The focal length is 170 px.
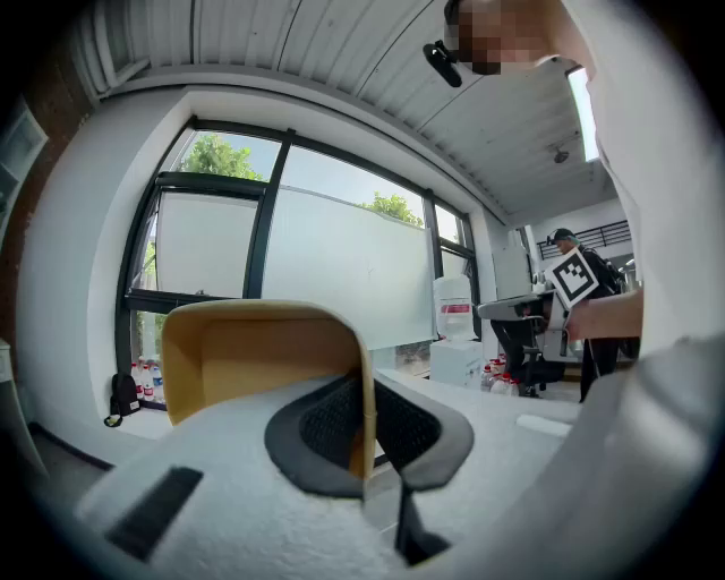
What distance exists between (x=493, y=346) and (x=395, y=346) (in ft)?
5.148

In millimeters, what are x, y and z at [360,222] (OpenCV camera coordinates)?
(-16, -567, 1440)

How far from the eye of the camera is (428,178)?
67.99 inches

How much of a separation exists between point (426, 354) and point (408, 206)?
5.362 feet

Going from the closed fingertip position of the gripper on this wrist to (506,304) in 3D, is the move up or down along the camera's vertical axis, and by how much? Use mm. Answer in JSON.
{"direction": "up", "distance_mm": 26}

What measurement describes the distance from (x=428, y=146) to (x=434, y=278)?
1428 mm

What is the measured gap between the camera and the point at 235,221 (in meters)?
0.972

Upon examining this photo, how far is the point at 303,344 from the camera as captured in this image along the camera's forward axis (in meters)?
0.115

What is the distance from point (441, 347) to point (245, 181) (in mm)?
1781

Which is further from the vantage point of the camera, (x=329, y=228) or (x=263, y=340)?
(x=329, y=228)

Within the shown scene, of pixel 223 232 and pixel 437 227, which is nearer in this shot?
pixel 223 232

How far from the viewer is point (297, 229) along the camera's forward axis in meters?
1.178

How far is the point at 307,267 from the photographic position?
1.184 meters

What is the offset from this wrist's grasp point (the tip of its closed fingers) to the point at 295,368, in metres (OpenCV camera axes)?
(-0.058, 0.008, 0.006)

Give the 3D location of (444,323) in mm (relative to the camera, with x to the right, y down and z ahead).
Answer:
(570, 252, 1107)

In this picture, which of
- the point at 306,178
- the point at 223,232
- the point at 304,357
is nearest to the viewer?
the point at 304,357

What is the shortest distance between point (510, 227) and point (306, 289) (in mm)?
3855

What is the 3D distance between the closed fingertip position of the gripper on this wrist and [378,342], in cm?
134.7

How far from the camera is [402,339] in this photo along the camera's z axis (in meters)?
1.506

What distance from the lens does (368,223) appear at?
1477 mm

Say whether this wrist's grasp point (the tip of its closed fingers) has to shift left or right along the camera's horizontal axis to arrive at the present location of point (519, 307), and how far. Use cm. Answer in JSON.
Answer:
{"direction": "right", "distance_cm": 23.2}

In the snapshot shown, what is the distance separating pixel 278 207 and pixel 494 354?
2939mm

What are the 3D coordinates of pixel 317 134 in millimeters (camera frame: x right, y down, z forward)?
(-403, -1379, 1205)

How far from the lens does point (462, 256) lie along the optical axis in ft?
7.054

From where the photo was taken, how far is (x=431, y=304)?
5.704 feet

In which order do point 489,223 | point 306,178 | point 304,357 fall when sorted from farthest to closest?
1. point 489,223
2. point 306,178
3. point 304,357

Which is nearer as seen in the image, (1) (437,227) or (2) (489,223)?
(1) (437,227)
